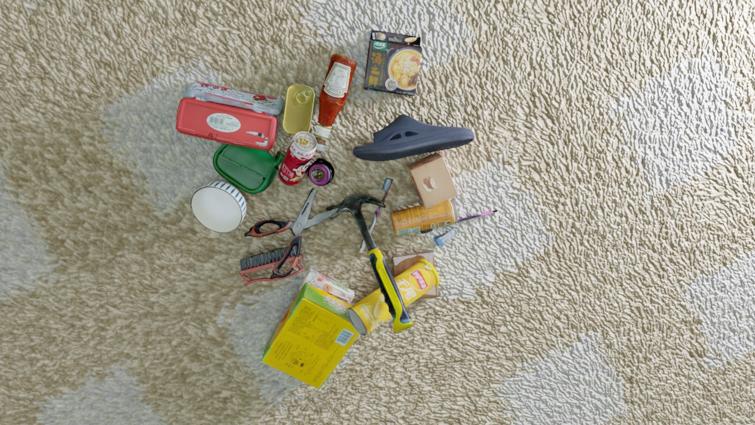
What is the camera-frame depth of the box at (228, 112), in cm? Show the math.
Edge pixels: (178, 106), (277, 125)
Real span across the line of sight ~ 21.0 cm
Apparent span = sqrt((277 - 178)**2 + (125 - 106)**2) = 101 px
Focal length ~ 540 px
Distance from the camera = focal length * real span / apparent span = 540 * 21.0 / 101 = 112.3 cm
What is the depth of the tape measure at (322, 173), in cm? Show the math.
Edge pixels: (320, 158), (320, 185)
Real span across the line of sight ~ 6.2 cm
Apparent span = 185 - 158 = 27 px
Distance from the camera = focal length * real span / apparent span = 540 * 6.2 / 27 = 124.0 cm
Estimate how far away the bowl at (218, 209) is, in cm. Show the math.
Edge pixels: (190, 206), (246, 206)
Real span across the line of sight ~ 12.2 cm
Apparent span = 246 - 190 = 56 px
Distance from the camera = focal length * real span / apparent span = 540 * 12.2 / 56 = 117.6 cm
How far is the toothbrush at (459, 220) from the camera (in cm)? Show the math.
Edge pixels: (420, 231), (497, 210)
Real span across the line of sight ~ 18.4 cm
Apparent span = sqrt((497 - 420)**2 + (231 - 210)**2) = 80 px
Distance from the camera = focal length * real span / apparent span = 540 * 18.4 / 80 = 124.2 cm
